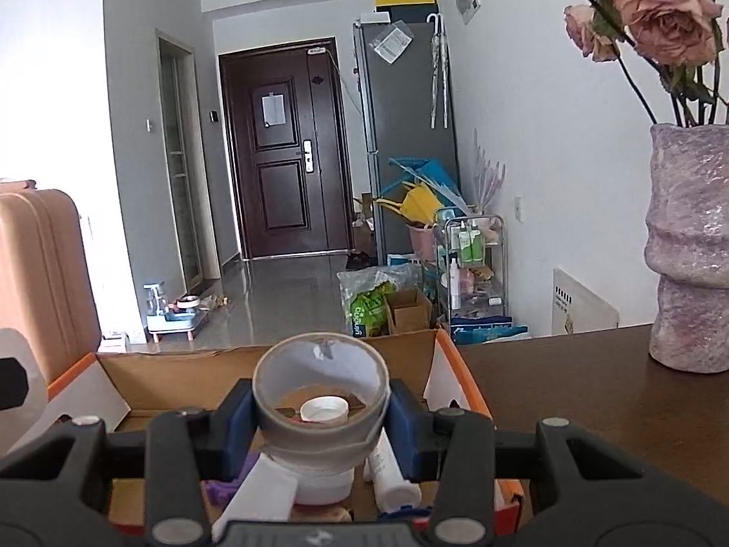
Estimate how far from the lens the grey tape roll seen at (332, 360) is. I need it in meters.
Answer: The depth is 0.151 m.
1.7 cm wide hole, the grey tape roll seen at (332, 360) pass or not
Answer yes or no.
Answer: no
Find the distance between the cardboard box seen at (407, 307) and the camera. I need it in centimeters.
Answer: Its depth is about 218.0 cm.
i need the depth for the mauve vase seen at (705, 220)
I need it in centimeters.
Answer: That's 32.7 cm.
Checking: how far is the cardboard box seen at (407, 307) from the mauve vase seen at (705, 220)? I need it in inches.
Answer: 73.4 in
